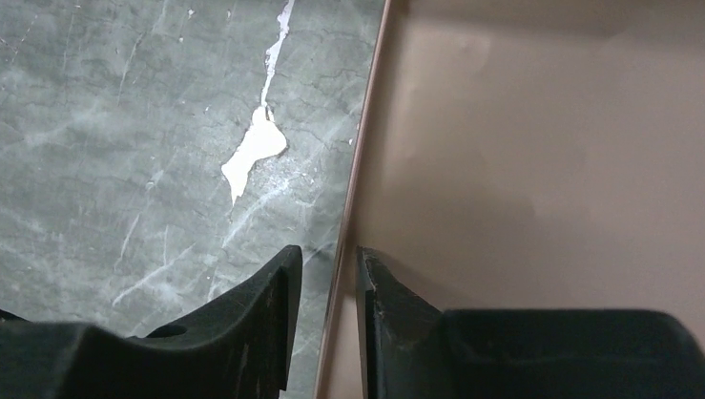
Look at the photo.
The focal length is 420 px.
Q1. I'm trying to figure out how much farther back the surface at (x=40, y=182) is than the surface at (x=455, y=128). Any idea, in cm?
A1. 3 centimeters

Q2. I'm trying to figure out how much farther back the surface at (x=64, y=245) is than the surface at (x=656, y=24). Any idea, in cm?
A2. 5 centimeters

Q3. Tell me how far it is between the surface at (x=455, y=128) and the flat tan lid near (x=553, y=149). Measure in cm.
A3. 3 centimeters

Q4. Could you estimate how far the flat tan lid near (x=553, y=149) is from the camera, in cm?
A4. 14 centimeters

